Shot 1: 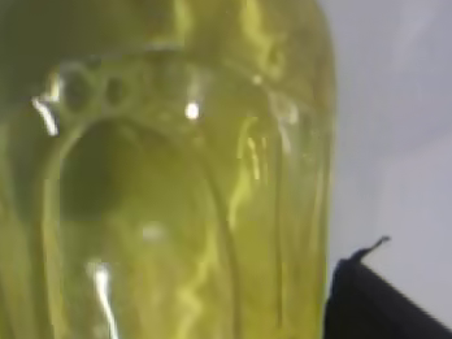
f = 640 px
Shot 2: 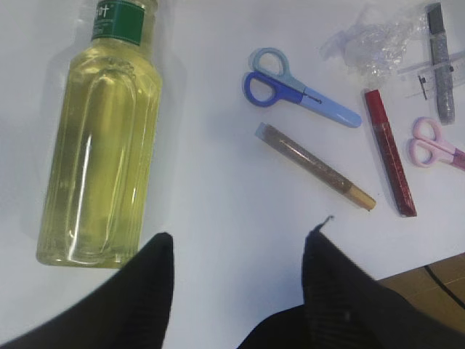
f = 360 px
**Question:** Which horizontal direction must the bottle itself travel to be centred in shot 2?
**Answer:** right

